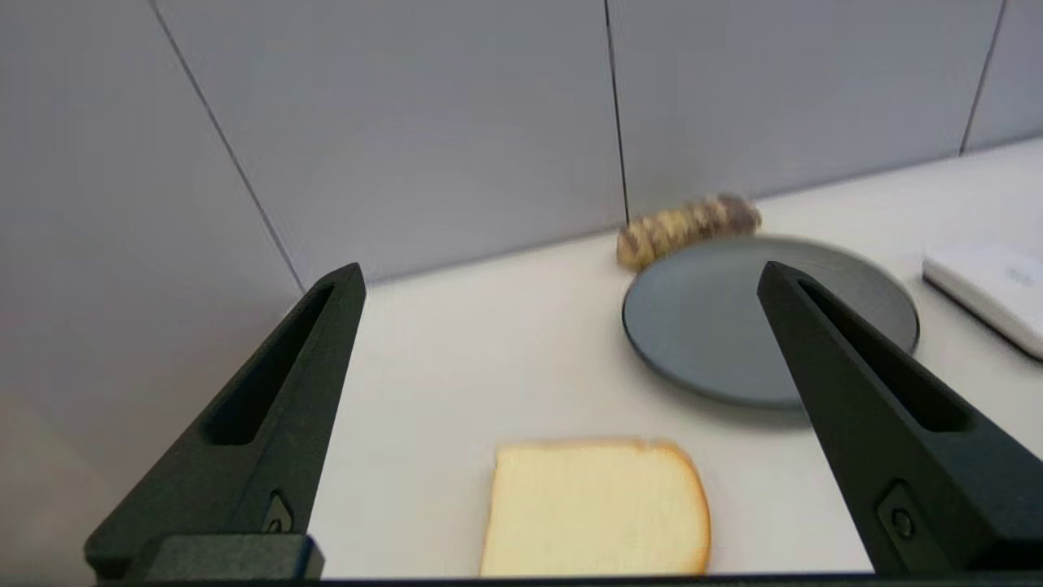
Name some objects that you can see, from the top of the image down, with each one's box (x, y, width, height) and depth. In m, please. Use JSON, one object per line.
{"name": "brown knobbly root", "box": [617, 193, 145, 78], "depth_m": 0.549}
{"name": "gray round plate", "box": [623, 237, 296, 171], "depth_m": 0.468}
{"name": "white flat box", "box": [922, 245, 121, 114], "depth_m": 0.390}
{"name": "white bread slice", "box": [480, 439, 231, 137], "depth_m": 0.321}

